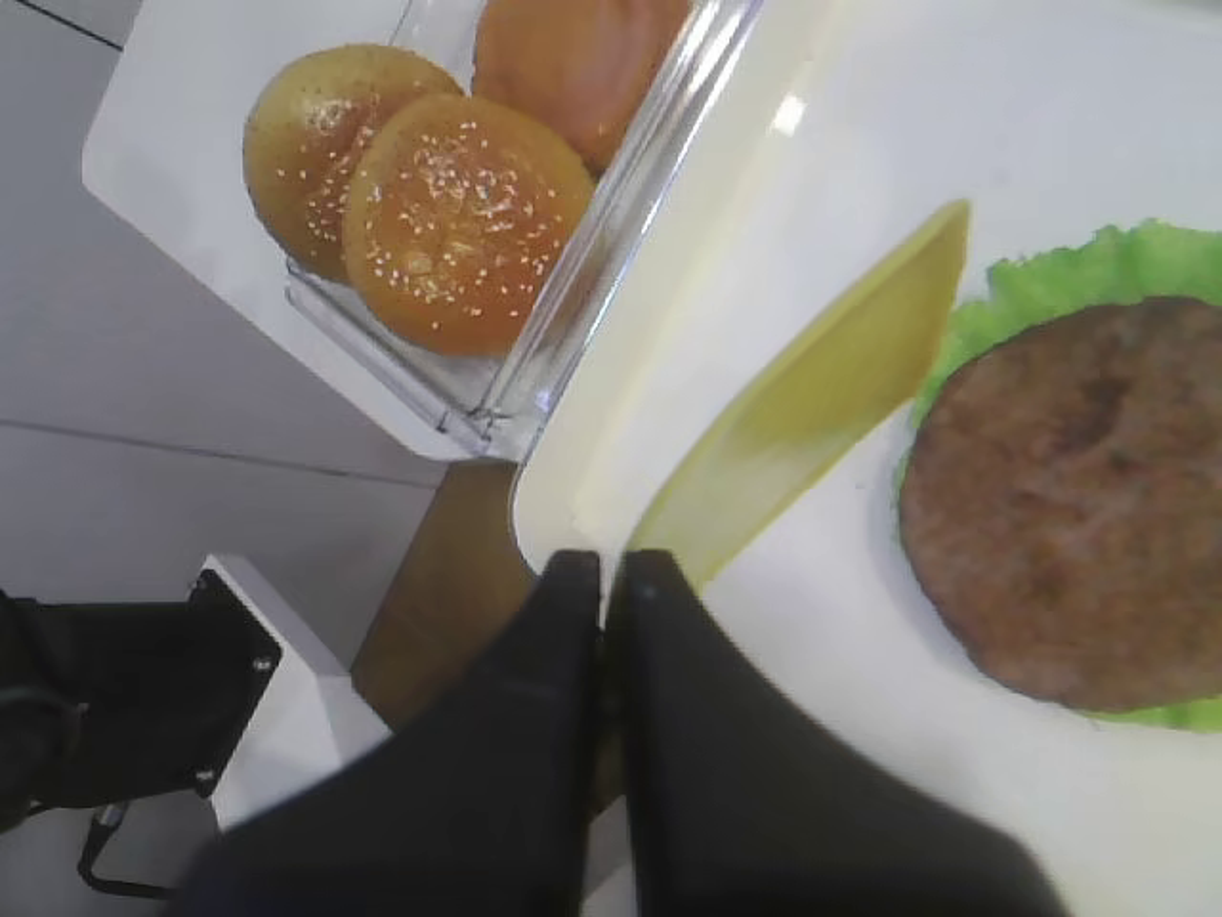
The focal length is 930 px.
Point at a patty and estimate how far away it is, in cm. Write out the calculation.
Position in the image: (1062, 488)
Edges: (1060, 319), (1060, 702)
Size in pixels = 702 - 319 = 383 px
Physical size ~ 8.5 cm
Distance = focal length * physical size / size in pixels = 930 * 8.5 / 383 = 20.6 cm
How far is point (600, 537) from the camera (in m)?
0.33
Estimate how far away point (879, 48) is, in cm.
30.1
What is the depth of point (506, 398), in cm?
31.5
